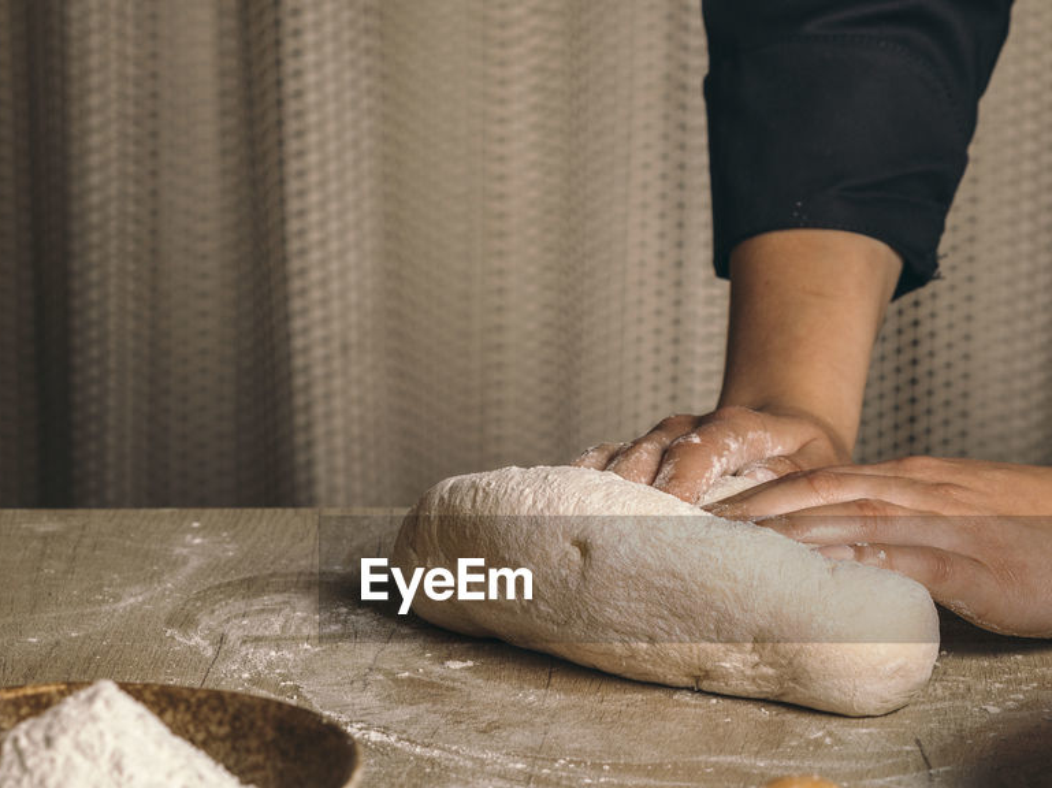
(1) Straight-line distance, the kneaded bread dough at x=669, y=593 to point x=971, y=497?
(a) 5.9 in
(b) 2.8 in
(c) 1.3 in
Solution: a
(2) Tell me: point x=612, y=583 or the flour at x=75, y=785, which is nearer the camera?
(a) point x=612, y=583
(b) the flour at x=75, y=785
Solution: b
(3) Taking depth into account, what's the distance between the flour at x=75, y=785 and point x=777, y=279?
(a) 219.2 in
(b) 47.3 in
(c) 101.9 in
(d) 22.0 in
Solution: d
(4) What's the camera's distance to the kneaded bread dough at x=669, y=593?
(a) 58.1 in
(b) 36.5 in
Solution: b
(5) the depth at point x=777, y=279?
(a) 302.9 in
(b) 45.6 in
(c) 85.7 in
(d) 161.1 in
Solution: b
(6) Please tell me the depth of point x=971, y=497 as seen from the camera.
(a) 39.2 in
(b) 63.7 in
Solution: a
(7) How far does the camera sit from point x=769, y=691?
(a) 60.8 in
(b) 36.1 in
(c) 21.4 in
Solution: b
